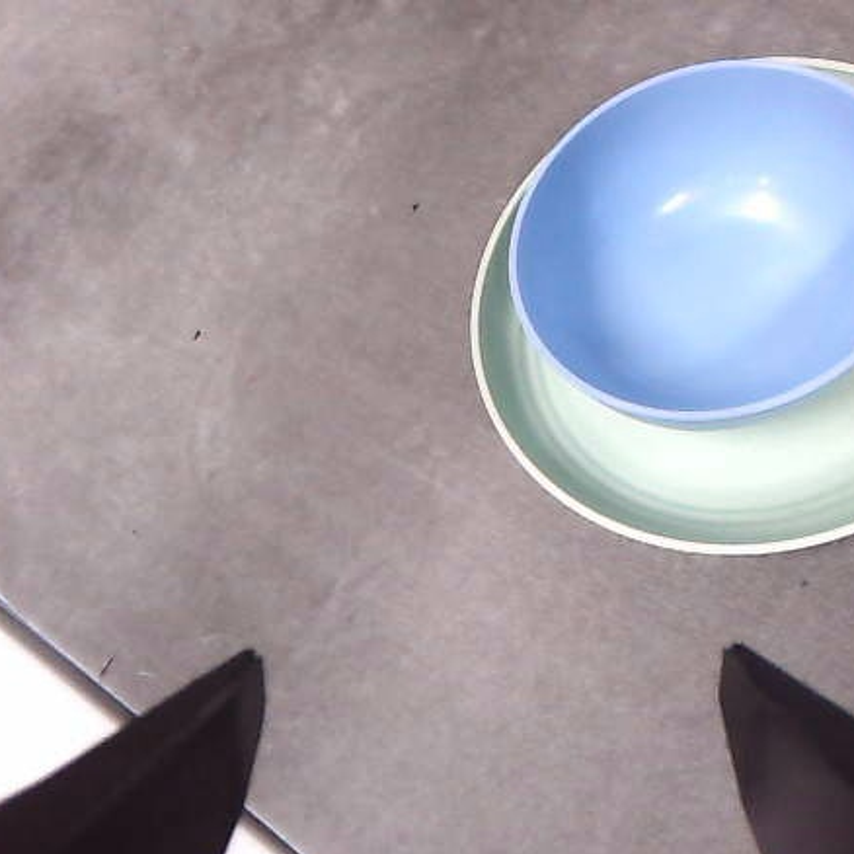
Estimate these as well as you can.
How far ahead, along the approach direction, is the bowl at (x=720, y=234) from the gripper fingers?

Depth-wise, along the approach, the bowl at (x=720, y=234) lies in front of the fingers by 267 mm.

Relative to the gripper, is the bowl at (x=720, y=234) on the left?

no

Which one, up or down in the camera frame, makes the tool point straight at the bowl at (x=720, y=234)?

In the gripper's camera frame, the direction toward the bowl at (x=720, y=234) is up.

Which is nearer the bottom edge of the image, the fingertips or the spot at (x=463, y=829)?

The spot at (x=463, y=829) is closer to the bottom edge than the fingertips.

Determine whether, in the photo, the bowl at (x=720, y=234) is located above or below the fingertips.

In the photo, the bowl at (x=720, y=234) is above the fingertips.

